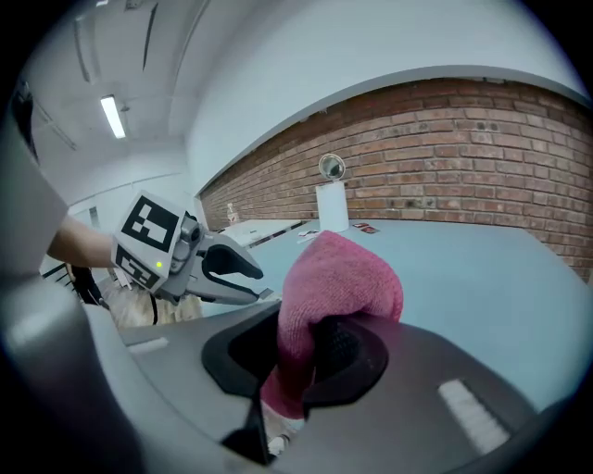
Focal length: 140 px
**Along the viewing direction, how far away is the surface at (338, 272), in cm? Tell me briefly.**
The surface at (338, 272) lies at roughly 8 cm from the camera.

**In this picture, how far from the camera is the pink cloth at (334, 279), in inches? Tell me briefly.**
The pink cloth at (334, 279) is at a depth of 3 in.

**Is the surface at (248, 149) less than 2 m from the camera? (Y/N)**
Y.

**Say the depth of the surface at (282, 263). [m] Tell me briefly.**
The depth of the surface at (282, 263) is 0.43 m.

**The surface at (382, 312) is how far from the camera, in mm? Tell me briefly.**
The range from the camera to the surface at (382, 312) is 72 mm.

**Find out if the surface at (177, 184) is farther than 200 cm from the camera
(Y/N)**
Y.

